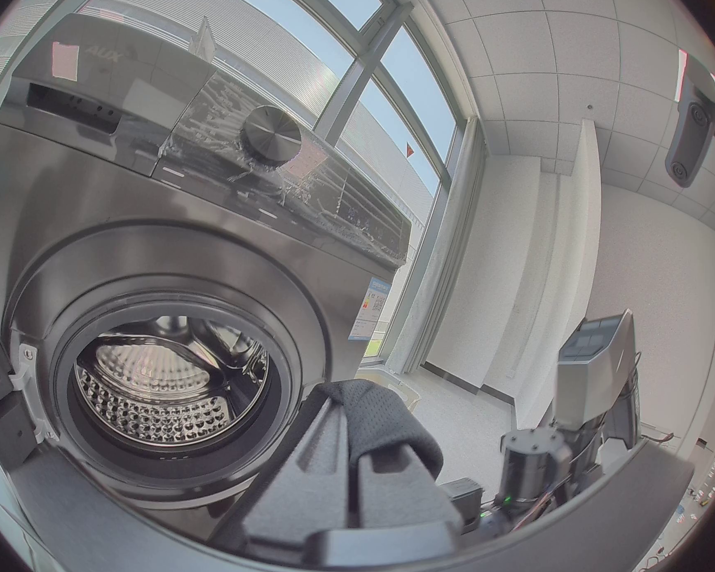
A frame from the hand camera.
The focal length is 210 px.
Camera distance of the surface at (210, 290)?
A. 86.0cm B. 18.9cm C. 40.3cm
B
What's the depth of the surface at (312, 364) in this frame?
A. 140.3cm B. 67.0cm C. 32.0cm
C
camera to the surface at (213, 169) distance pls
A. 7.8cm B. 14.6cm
B
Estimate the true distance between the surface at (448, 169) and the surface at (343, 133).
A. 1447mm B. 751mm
A
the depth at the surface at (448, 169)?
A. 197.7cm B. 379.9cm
A
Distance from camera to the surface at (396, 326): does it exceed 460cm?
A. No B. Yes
A
